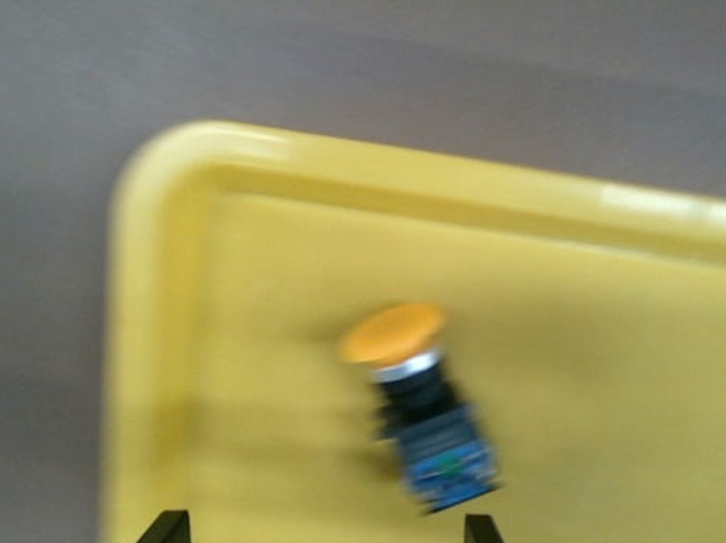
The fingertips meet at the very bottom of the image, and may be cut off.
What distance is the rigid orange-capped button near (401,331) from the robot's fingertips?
It's 78mm.
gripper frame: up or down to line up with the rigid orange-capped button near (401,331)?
It's up.
